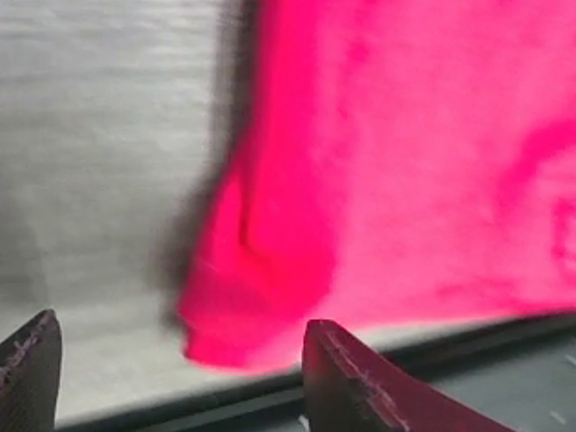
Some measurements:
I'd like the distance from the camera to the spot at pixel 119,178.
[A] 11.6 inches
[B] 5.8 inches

[B] 5.8 inches

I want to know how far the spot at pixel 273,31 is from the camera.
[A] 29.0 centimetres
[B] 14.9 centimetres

[B] 14.9 centimetres

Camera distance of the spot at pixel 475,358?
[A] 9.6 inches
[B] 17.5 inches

[A] 9.6 inches

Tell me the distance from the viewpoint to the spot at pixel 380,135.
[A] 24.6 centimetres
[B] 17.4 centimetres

[B] 17.4 centimetres

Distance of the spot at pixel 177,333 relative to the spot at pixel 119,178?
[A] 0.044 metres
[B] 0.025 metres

[A] 0.044 metres

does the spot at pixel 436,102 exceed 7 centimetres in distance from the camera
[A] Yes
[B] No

[A] Yes

